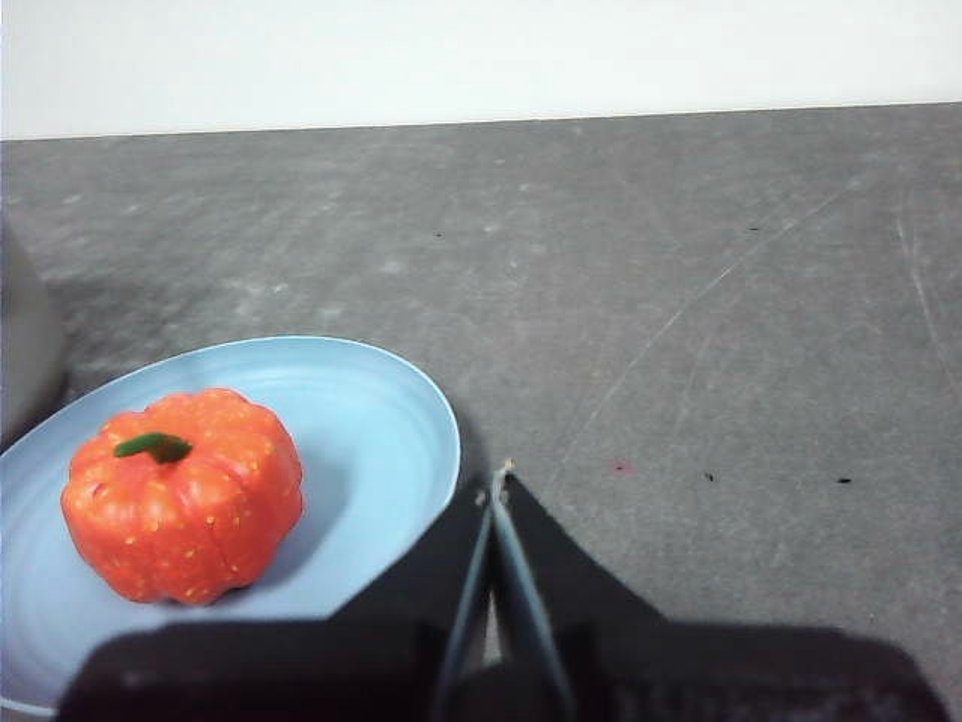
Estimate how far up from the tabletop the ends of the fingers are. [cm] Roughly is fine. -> 11 centimeters
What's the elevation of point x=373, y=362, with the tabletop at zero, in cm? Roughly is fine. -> 2 centimeters
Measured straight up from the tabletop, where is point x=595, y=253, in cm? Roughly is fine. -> 0 centimeters
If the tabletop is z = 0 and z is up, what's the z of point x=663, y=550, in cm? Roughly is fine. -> 0 centimeters
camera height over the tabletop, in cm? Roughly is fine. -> 21 centimeters
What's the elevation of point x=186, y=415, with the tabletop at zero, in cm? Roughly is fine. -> 6 centimeters
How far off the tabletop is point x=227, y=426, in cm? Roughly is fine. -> 6 centimeters
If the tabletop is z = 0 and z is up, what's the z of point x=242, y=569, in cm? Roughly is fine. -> 2 centimeters
